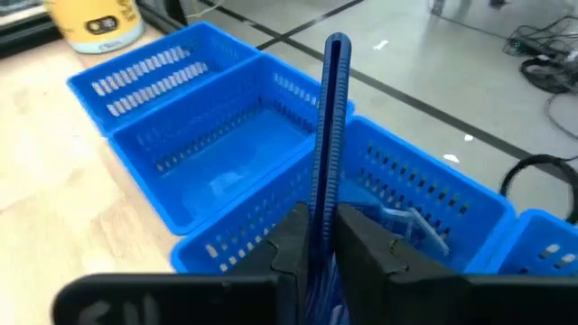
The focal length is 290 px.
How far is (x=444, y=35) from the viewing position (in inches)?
78.89

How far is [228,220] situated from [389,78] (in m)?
1.767

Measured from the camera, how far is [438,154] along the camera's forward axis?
52.23 inches

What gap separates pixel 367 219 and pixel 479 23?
8.503ft

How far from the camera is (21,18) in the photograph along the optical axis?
1.537 ft

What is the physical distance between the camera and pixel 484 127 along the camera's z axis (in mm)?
1420

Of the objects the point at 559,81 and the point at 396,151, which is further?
the point at 559,81

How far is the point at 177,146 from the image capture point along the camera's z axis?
26.1 centimetres

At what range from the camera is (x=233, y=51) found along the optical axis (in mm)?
304

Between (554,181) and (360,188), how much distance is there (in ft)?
4.425

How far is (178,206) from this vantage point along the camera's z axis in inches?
9.26

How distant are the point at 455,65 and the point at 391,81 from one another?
0.436 m

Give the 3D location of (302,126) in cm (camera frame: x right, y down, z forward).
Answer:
(1.1, -3.5, 27.5)

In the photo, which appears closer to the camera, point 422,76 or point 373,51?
point 422,76

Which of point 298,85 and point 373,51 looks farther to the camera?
point 373,51

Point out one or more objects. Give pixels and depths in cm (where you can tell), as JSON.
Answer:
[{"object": "slim dark blue razor", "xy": [333, 135], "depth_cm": 9.7}, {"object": "tray", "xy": [226, 67]}]

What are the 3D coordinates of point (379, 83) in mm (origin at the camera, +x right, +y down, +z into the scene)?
(522, -471, 1705)

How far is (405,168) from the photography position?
197mm
